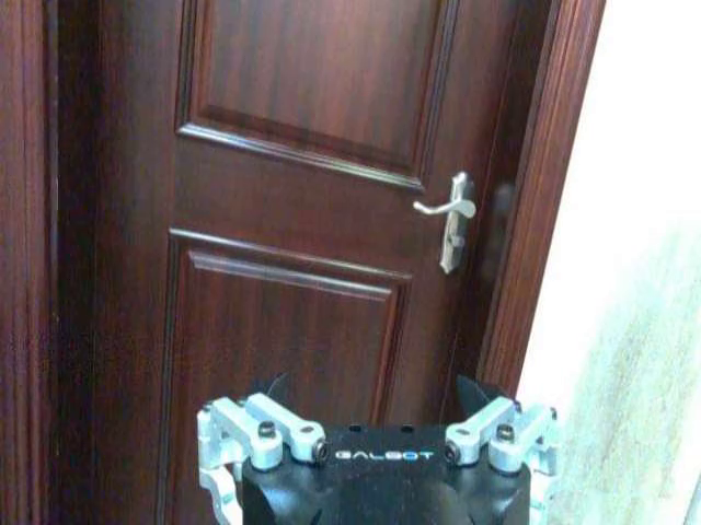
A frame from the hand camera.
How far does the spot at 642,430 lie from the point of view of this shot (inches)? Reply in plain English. The spot at 642,430 lies at roughly 29.5 inches from the camera.
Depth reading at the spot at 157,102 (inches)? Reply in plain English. The spot at 157,102 appears at a camera distance of 23.9 inches.
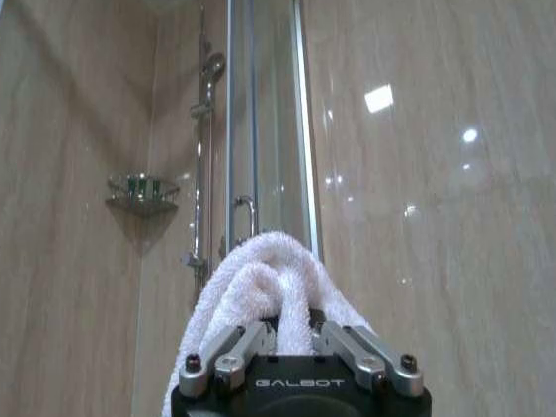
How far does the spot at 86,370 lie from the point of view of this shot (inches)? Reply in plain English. The spot at 86,370 lies at roughly 46.5 inches from the camera.
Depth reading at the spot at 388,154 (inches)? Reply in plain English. The spot at 388,154 appears at a camera distance of 43.2 inches.
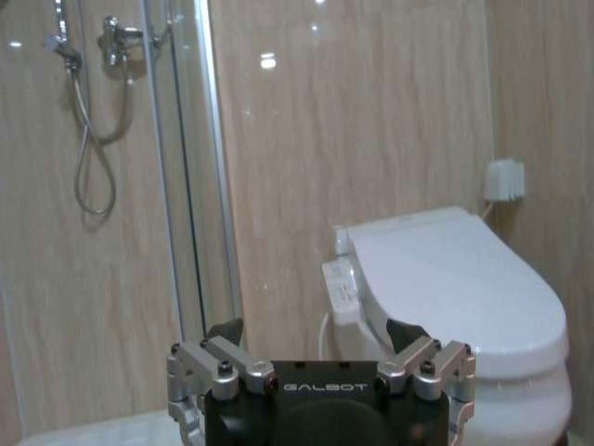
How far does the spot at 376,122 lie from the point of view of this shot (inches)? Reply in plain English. The spot at 376,122 lies at roughly 47.3 inches from the camera.
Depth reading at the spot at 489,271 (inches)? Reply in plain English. The spot at 489,271 appears at a camera distance of 27.0 inches.
